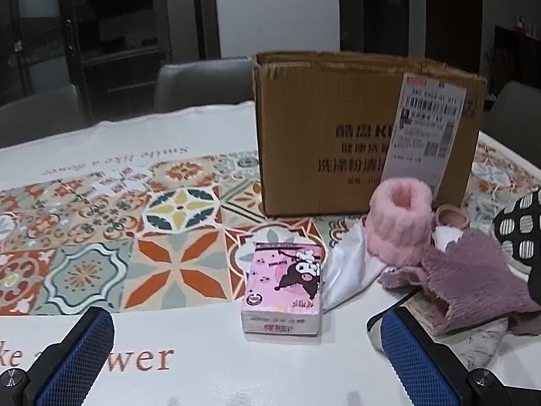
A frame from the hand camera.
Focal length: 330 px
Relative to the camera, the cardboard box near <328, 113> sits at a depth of 265 mm.
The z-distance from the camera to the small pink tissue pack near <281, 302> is 203 mm.
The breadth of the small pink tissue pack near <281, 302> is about 51 mm.
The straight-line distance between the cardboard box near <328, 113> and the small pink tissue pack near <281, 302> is 163 mm.
